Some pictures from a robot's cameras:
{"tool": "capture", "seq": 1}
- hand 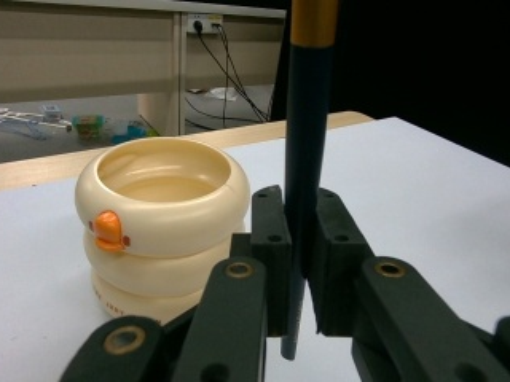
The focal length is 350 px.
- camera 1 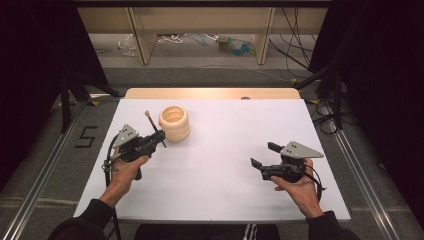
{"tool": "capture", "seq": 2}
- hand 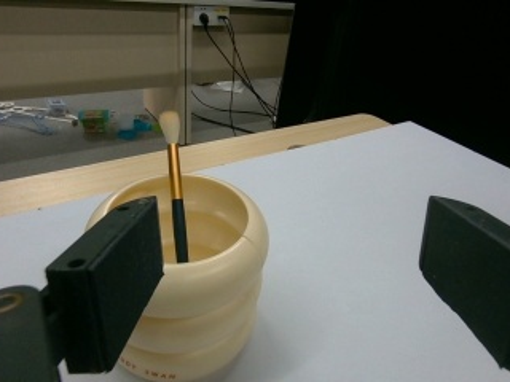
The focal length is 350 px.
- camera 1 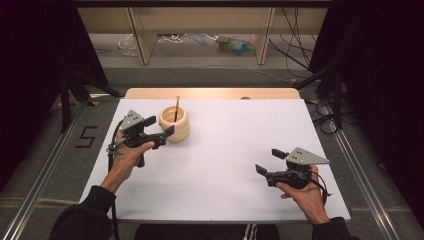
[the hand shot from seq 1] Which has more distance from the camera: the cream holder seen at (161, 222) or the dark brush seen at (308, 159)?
The cream holder.
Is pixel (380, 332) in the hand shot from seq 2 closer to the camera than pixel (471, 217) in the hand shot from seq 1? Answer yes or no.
Yes.
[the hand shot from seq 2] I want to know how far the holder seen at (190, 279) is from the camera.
Around 16.1cm.
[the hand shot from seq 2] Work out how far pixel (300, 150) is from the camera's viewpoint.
Around 48.8cm.
